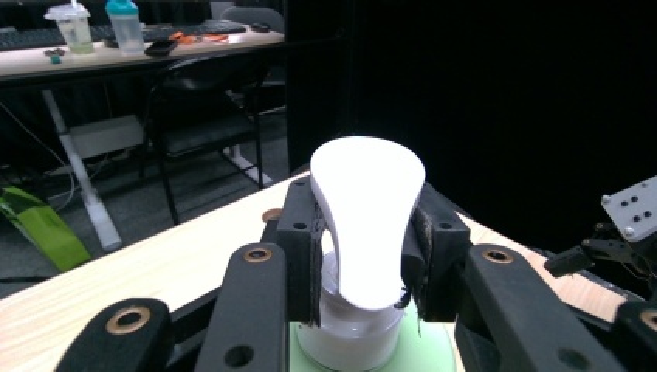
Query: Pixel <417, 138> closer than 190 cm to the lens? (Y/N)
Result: Y
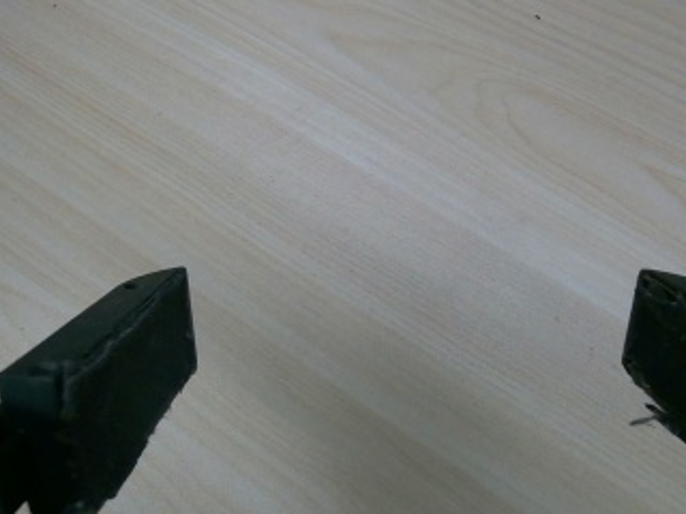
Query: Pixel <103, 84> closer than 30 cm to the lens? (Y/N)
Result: Y
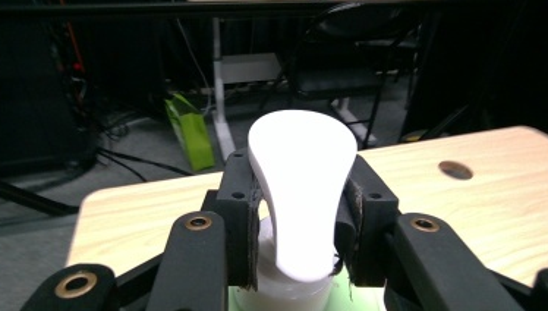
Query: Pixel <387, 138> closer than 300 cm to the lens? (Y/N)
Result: Y
